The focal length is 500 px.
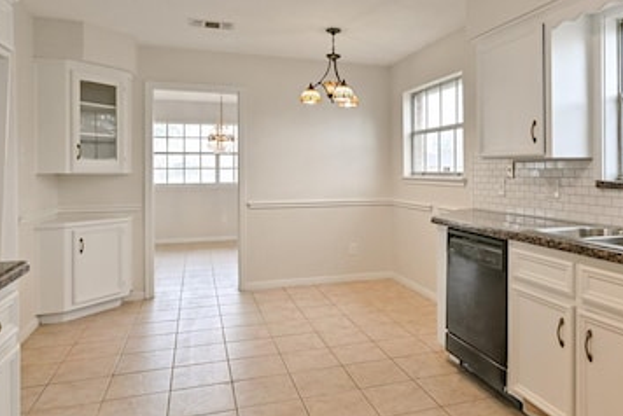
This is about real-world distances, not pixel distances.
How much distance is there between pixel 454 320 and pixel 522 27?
1.86m

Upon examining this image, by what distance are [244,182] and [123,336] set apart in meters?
1.86

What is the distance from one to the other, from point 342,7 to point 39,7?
2.32 metres

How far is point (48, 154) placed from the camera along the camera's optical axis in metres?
4.30

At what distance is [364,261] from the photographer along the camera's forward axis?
5.73m

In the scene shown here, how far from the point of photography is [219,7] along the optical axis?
3.73 meters

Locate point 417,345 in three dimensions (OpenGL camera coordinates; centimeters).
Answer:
(78, -98, -368)

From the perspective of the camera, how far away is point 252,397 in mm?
3023

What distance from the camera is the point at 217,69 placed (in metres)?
5.18

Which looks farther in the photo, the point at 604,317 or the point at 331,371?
the point at 331,371

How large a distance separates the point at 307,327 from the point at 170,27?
2.78 meters

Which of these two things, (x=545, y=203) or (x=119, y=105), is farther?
(x=119, y=105)

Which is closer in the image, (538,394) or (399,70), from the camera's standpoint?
(538,394)

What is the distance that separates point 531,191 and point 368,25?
197 cm

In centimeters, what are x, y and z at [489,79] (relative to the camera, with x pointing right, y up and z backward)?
(118, 85, -311)

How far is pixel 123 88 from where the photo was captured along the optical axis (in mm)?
4755

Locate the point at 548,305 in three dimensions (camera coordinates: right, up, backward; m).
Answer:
(1.12, -0.45, -2.30)

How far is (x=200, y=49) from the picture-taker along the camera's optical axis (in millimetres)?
5084

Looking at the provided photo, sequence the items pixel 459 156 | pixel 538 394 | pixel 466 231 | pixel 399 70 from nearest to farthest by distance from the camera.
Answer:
pixel 538 394 < pixel 466 231 < pixel 459 156 < pixel 399 70

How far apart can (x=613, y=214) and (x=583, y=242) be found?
2.07ft

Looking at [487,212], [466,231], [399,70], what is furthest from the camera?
[399,70]

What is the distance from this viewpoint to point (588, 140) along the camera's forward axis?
2.68 metres

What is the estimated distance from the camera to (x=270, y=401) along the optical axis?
297 centimetres
